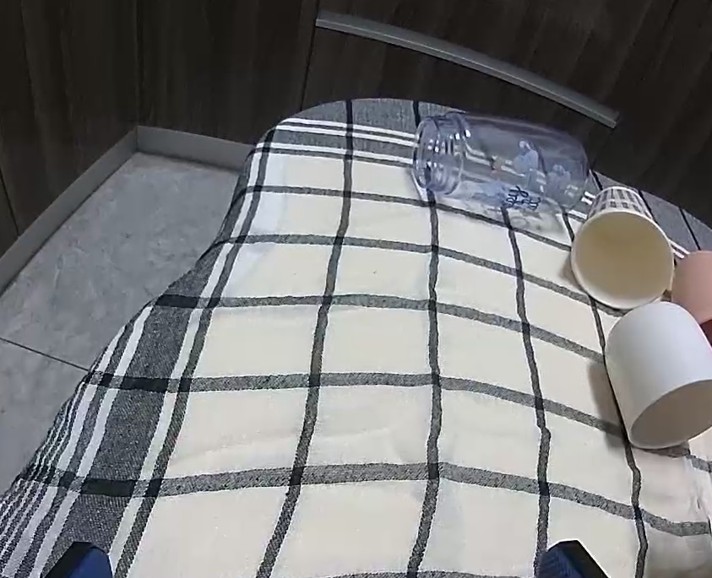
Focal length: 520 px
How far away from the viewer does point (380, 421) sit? 0.24 m
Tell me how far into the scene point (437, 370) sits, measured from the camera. 0.27 m
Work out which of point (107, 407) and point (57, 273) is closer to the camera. point (107, 407)
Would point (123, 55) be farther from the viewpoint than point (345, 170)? yep
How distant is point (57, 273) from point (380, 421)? 0.89 m
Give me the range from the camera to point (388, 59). 0.94 m
